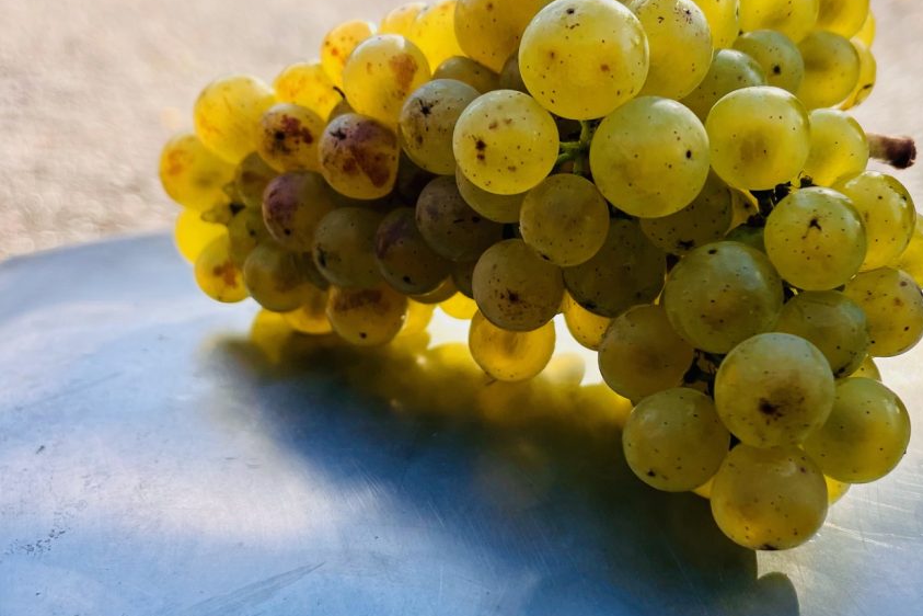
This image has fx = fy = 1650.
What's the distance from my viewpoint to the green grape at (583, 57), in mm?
around 198 millimetres
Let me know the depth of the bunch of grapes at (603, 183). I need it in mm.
around 203 millimetres
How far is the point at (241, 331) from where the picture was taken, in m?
around 0.263 metres
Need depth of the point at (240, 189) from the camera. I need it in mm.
around 251 millimetres
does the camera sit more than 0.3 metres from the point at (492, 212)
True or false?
false
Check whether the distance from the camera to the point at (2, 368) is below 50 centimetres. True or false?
true
